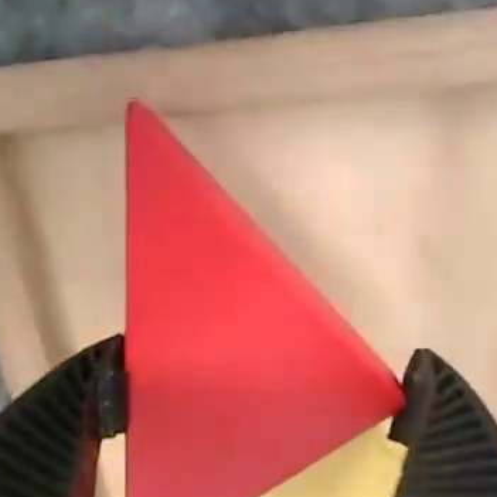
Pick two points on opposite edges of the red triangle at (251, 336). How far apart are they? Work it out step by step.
Physical size ≈ 4.1 cm
Endpoints: (125, 338), (358, 336)
Size in pixels = √((358 − 125)² + (338 − 336)²) = 233 px
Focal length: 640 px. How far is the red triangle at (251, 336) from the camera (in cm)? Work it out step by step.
Depth = focal length × physical size ÷ size in pixels = 640 × 4.1 ÷ 233 = 11.3 cm
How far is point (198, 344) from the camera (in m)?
0.112
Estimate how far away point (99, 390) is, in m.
0.110
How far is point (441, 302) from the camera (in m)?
0.131
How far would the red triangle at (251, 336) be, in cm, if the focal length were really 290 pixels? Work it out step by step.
Depth = focal length × physical size ÷ size in pixels = 290 × 4.1 ÷ 233 = 5.1 cm
